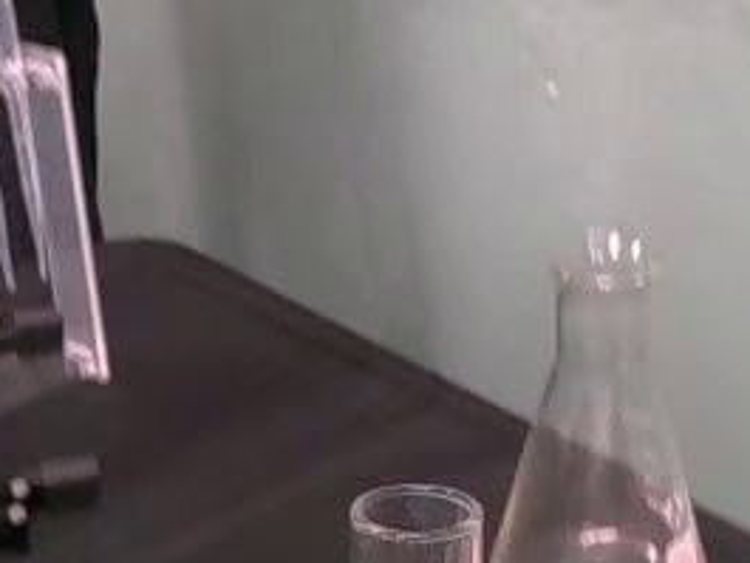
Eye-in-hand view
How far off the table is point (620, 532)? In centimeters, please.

6.3cm

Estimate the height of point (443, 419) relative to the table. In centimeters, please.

0.0cm

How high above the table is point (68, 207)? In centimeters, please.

10.6cm

